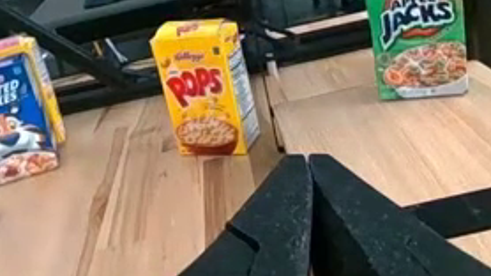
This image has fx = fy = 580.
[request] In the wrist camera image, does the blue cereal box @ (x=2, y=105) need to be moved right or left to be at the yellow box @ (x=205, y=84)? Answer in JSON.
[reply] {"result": "right"}
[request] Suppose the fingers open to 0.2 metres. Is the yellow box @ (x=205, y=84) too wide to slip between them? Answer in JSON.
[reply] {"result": false}
